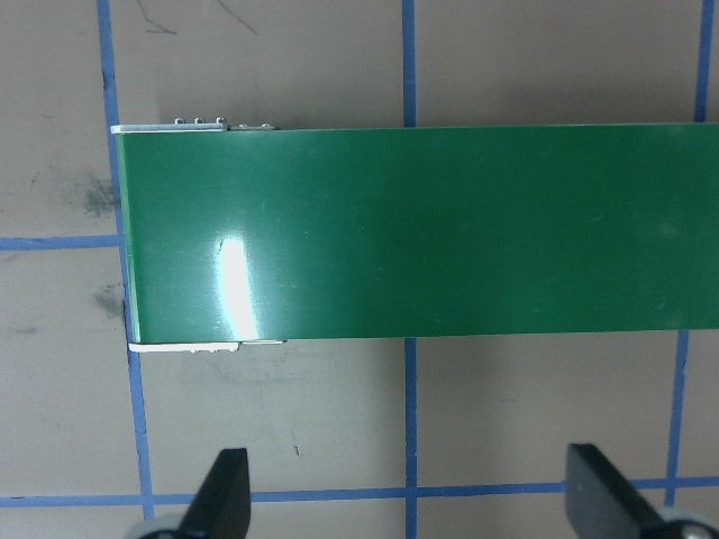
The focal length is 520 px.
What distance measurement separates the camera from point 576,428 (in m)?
0.47

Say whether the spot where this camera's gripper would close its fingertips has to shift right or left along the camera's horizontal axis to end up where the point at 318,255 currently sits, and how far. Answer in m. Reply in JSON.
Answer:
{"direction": "left", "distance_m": 0.045}

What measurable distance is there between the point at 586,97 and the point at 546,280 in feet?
0.54

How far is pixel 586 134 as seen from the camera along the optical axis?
0.37 meters

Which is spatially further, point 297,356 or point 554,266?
point 297,356

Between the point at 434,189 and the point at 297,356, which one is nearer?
the point at 434,189

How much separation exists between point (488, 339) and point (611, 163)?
0.573 feet

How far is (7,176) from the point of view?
1.405 feet

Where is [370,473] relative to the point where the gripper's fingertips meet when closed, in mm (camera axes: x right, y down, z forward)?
(-7, 127, 310)

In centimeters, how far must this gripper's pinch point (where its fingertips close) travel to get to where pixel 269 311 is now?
23.3

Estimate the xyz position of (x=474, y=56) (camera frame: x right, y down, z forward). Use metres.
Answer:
(0.089, -0.172, 0.422)

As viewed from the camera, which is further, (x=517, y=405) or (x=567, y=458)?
(x=517, y=405)

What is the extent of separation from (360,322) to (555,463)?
24.3 centimetres

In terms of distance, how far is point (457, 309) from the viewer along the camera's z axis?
0.38m

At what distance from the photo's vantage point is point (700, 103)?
0.43m

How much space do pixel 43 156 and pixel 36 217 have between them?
0.167 ft

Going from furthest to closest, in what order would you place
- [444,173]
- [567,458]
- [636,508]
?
[444,173] → [567,458] → [636,508]

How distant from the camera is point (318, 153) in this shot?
36.3cm

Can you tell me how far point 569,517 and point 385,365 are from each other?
315 millimetres

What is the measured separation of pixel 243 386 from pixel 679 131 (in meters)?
0.40

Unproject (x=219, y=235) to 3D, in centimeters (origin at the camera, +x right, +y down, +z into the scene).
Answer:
(-10.3, -2.4, 37.0)

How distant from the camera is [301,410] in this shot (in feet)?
1.51

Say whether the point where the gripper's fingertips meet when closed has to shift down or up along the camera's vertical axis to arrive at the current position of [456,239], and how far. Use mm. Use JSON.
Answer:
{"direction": "up", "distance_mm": 79}

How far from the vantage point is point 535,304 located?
0.38 metres

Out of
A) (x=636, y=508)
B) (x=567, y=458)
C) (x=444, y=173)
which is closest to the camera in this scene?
(x=636, y=508)

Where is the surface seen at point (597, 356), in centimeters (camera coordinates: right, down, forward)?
(20.5, 7.8, 45.9)

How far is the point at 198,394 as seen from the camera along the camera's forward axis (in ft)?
1.50
